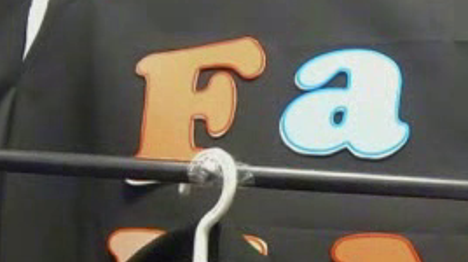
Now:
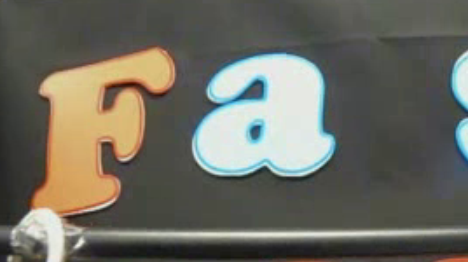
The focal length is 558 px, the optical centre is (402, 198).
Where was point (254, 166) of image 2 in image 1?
[335, 147]
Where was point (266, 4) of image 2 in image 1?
[349, 3]
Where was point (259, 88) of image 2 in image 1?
[342, 78]
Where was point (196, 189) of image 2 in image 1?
[282, 165]
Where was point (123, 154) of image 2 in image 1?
[214, 130]
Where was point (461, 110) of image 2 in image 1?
out of view
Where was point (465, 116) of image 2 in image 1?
out of view
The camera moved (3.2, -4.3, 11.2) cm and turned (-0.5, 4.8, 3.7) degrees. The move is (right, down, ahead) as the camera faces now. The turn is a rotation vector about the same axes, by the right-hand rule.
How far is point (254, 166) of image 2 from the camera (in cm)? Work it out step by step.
Match in image 1: (335, 147)
Lens distortion: too large to triangulate
Estimated depth: about 90.0 cm
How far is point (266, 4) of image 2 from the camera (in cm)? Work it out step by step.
Match in image 1: (349, 3)
Lens distortion: too large to triangulate
Estimated depth: about 103.7 cm
